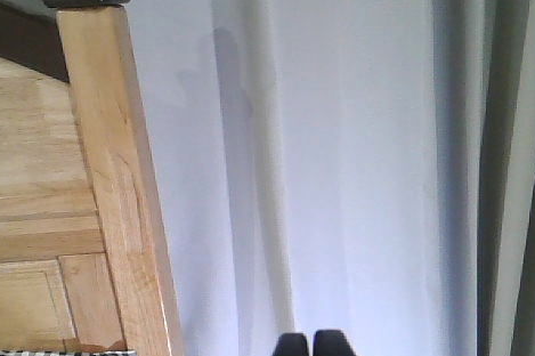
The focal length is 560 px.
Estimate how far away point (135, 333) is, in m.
0.751
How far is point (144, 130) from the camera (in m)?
0.702
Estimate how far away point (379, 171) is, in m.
0.805
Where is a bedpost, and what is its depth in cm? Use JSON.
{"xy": [95, 32], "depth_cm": 60.8}
